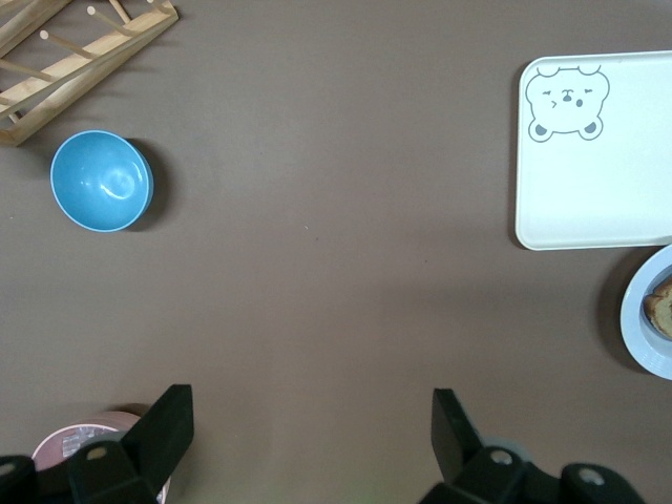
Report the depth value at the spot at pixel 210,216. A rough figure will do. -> 60 cm
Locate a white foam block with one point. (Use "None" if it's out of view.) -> None
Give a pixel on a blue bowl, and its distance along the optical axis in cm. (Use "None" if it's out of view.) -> 101,182, 58 cm
